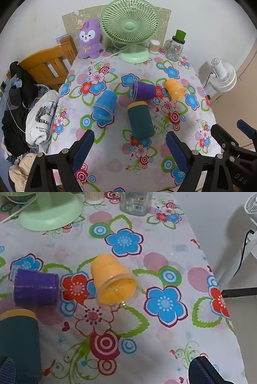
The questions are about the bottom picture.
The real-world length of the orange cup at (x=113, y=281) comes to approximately 92mm.
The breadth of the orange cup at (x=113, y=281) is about 65mm.
